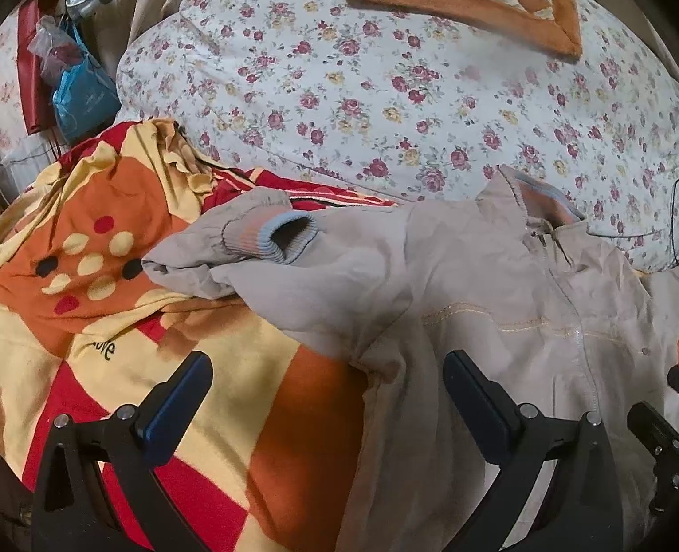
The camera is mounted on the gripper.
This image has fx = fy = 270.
Point to the ribbed grey-blue cuff.
Answer:
(292, 240)
Locate the floral quilt and estimate the distance from the camera (cm).
Answer:
(385, 94), 31 cm
